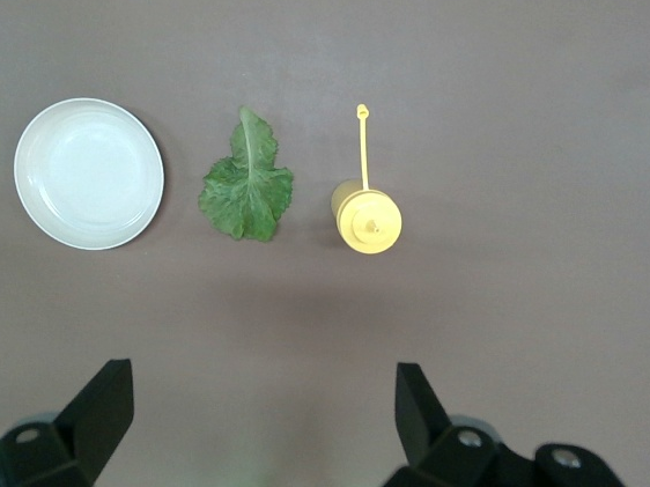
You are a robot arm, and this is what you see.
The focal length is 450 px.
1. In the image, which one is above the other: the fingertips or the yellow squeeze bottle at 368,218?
the yellow squeeze bottle at 368,218
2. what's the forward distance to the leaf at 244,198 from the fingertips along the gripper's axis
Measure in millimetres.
439 mm
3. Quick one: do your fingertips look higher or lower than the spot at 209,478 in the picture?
higher
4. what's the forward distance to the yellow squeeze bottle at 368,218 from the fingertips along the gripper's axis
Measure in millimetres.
275 mm
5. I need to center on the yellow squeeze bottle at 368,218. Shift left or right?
right
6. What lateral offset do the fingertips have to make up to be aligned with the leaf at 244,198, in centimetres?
left 5.6 cm
